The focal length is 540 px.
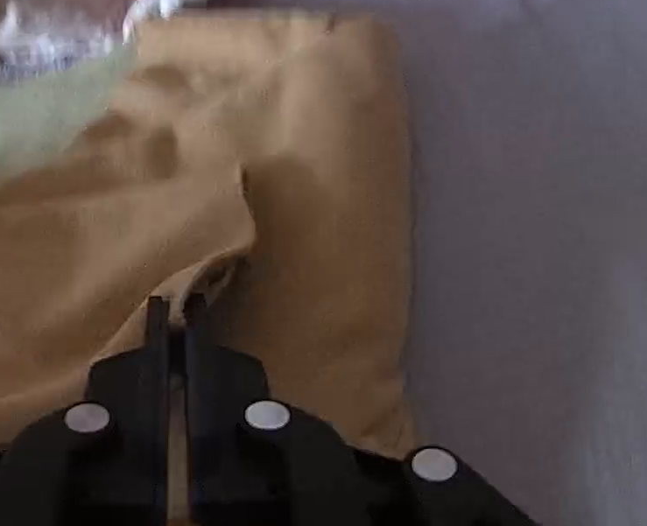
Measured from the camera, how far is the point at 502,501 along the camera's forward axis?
0.236 ft

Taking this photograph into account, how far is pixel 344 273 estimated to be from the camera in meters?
0.145

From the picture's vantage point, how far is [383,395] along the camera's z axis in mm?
134

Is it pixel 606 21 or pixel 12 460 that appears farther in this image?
pixel 606 21

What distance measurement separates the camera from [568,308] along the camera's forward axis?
0.502 feet

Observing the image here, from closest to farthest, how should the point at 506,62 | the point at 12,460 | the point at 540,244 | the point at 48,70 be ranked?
1. the point at 12,460
2. the point at 540,244
3. the point at 506,62
4. the point at 48,70

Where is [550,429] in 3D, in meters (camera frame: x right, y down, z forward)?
(0.065, 0.047, 0.137)

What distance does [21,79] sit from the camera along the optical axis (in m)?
0.232

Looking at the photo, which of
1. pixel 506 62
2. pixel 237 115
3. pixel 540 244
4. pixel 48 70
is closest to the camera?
pixel 540 244

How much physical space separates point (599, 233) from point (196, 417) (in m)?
0.142

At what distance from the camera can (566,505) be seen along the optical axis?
0.126 metres

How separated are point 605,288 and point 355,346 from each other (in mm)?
84

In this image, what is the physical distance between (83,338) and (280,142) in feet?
0.285

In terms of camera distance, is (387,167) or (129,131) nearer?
(387,167)

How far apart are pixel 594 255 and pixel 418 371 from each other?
7.0 centimetres

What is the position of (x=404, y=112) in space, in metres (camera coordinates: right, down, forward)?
(0.030, -0.051, 0.182)

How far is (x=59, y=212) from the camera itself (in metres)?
0.168

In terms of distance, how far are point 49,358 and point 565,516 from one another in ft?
0.500

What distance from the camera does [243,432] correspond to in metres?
0.081

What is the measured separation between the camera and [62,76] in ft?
0.745

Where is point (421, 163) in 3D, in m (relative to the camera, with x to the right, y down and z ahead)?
(0.035, -0.033, 0.184)

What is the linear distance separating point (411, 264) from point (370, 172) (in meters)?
0.031

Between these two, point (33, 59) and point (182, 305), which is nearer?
point (182, 305)
